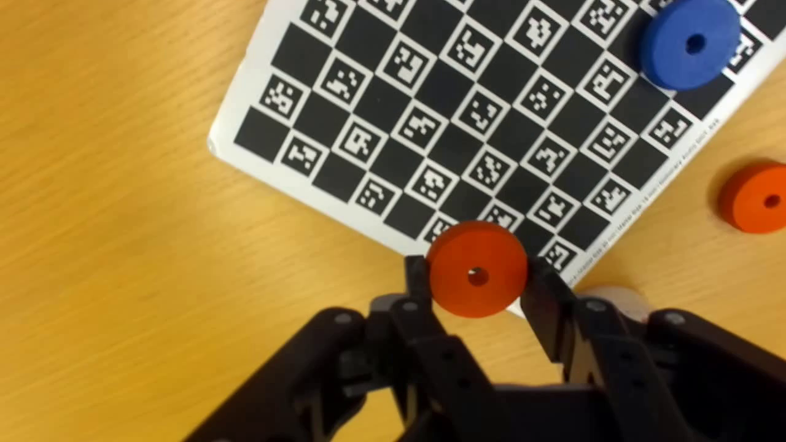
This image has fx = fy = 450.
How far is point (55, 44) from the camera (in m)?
0.213
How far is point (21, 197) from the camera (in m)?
0.244
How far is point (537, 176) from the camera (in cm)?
21.8
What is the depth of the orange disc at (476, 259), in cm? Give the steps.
Real span ≈ 3.7 cm
Edges: (472, 222), (483, 316)
Span in the image = √((483 - 472)² + (316 - 222)²) = 95 px
Distance from the camera = focal length × real span / span in the image = 450 × 3.7 / 95 = 17.5 cm
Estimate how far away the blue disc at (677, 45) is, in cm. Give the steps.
Real span ≈ 3.8 cm
Edges: (642, 45), (737, 45)
Span in the image = 737 - 642 = 95 px
Distance from the camera = focal length × real span / span in the image = 450 × 3.8 / 95 = 18.0 cm
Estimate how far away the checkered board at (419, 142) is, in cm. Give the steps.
Real span ≈ 23.2 cm
Edges: (209, 142), (706, 142)
Span in the image = 706 - 209 = 497 px
Distance from the camera = focal length × real span / span in the image = 450 × 23.2 / 497 = 21.0 cm
